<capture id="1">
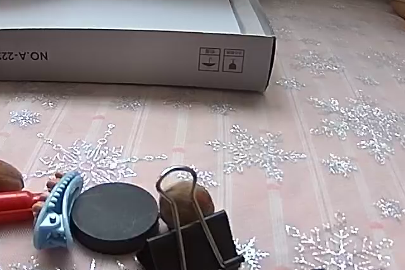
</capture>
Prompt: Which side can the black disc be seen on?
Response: left

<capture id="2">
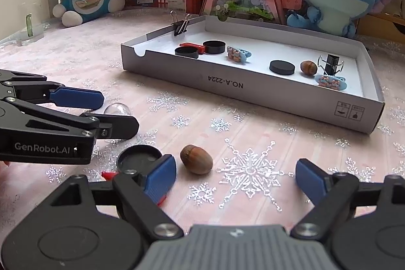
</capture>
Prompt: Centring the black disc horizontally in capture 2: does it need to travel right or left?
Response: left

